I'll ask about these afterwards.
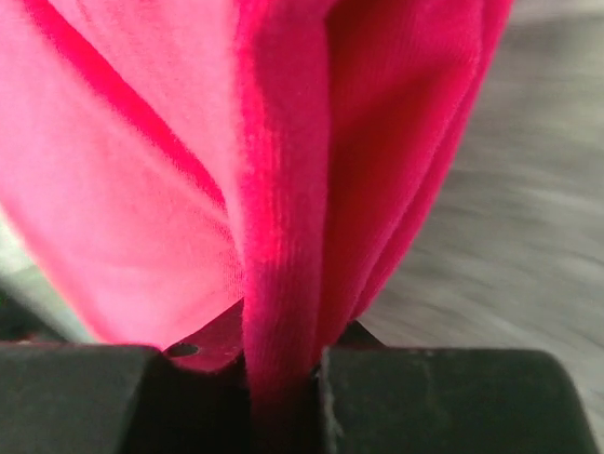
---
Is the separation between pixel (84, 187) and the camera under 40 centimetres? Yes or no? Yes
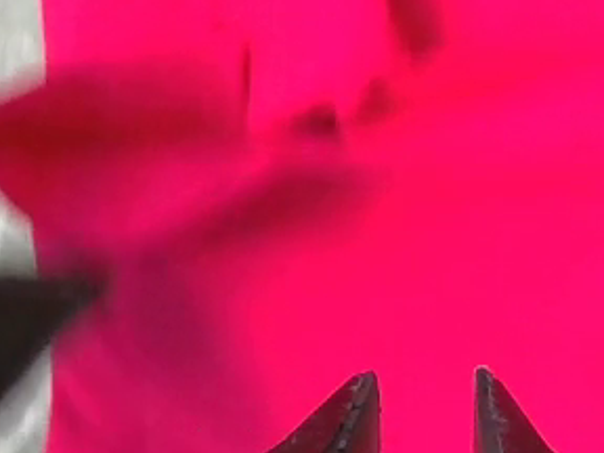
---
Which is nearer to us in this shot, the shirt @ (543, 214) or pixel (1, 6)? shirt @ (543, 214)
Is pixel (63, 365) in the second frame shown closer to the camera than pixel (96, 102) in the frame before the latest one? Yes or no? No
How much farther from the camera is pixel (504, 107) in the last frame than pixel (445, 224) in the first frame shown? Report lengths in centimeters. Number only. 11.6
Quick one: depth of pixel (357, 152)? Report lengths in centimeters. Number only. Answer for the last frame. 25.2
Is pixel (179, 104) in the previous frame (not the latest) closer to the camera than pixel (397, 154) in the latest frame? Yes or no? Yes
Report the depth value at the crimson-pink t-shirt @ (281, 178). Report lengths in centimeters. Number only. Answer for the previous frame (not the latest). 7.8
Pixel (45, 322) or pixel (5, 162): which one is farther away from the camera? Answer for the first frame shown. pixel (45, 322)
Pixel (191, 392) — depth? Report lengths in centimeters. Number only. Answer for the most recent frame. 31.2
